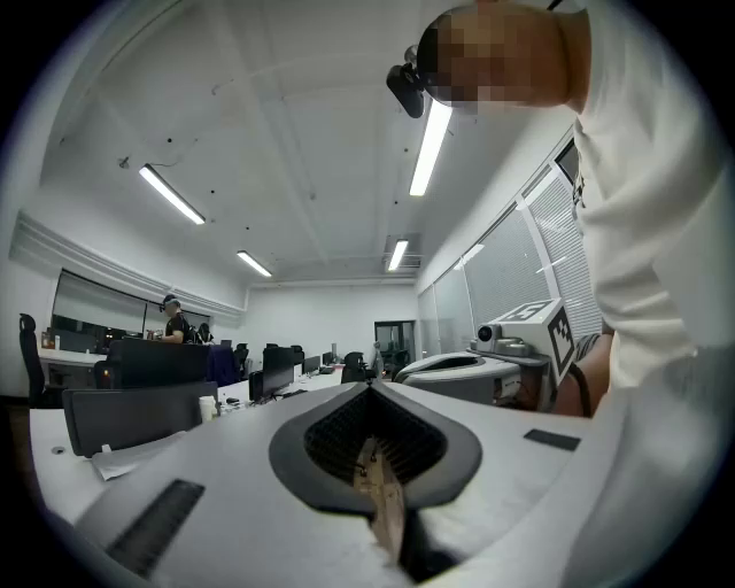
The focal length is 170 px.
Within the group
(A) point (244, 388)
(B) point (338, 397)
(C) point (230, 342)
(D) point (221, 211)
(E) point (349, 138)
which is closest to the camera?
(B) point (338, 397)

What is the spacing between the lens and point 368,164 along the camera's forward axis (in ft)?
7.473

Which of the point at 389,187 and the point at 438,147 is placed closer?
the point at 438,147

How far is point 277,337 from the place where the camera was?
438.5 centimetres

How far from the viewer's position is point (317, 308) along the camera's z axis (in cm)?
465.2

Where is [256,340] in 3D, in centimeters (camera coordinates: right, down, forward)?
(-317.6, 132.9, 432.8)

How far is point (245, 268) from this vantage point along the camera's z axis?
448.3 centimetres

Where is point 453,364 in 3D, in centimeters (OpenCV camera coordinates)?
(9.2, 7.8, 17.1)

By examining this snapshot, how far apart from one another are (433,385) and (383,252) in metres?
4.548

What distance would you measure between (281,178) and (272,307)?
3.584m

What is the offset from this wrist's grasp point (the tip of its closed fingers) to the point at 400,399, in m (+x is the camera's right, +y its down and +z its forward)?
(0.008, 0.000, -0.031)

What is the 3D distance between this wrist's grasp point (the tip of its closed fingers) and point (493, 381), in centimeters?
9.2

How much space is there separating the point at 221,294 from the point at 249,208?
8.211 ft

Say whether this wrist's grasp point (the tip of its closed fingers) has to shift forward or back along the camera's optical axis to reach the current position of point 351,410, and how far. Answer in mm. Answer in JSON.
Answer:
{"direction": "back", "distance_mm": 30}

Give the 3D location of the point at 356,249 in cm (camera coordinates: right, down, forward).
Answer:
(-32.2, -116.1, 447.3)

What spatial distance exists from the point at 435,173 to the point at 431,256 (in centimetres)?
164.8

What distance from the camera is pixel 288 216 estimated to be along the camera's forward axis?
3.028m

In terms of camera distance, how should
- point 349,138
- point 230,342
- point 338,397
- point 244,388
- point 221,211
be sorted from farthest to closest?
point 230,342 > point 221,211 > point 349,138 > point 244,388 > point 338,397

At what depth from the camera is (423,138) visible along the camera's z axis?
1.199 meters

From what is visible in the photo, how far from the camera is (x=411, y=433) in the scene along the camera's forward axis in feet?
0.204

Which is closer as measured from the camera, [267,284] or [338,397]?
[338,397]

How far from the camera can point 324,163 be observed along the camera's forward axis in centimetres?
217.3

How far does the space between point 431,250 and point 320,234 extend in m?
2.463

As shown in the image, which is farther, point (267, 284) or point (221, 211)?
point (267, 284)

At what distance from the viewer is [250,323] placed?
443.7 centimetres

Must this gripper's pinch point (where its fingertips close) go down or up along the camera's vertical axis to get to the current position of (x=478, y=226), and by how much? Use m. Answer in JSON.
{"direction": "up", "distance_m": 0.906}

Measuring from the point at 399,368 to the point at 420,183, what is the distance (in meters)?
2.081
